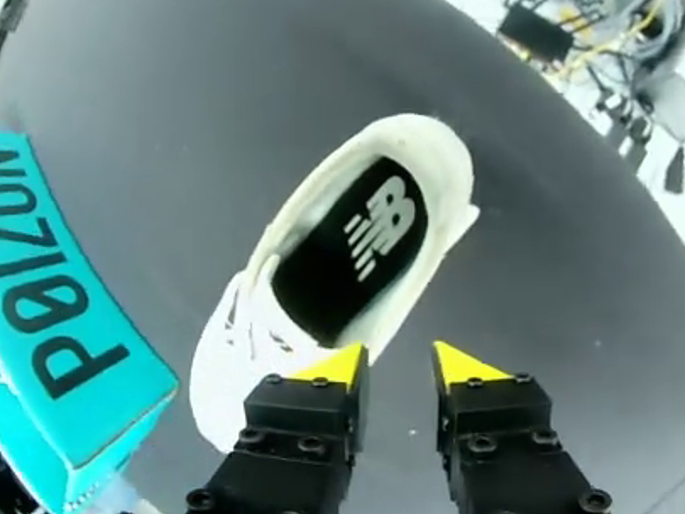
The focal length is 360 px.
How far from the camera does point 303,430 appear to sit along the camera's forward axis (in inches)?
3.31

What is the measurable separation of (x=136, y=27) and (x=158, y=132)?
127 millimetres

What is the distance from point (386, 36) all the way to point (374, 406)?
284mm

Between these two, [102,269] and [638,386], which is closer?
[638,386]

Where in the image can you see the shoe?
(425, 178)

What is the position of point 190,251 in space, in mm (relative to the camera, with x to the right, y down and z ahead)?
(-128, -2, 282)

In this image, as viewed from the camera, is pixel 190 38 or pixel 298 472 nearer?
pixel 298 472

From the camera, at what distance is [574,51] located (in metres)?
0.68

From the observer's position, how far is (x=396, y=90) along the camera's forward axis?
22.5cm

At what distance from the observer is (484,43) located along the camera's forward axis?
0.670 ft

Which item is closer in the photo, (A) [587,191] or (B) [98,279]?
(A) [587,191]

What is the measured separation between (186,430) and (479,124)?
400 millimetres

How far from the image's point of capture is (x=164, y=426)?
1.106ft

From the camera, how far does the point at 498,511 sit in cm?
5.0

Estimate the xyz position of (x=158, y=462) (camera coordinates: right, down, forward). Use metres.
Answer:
(-0.245, 0.267, 0.359)

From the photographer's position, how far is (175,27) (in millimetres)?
252

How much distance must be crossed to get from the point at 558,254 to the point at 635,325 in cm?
10.3

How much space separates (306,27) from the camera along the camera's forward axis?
22.9 centimetres
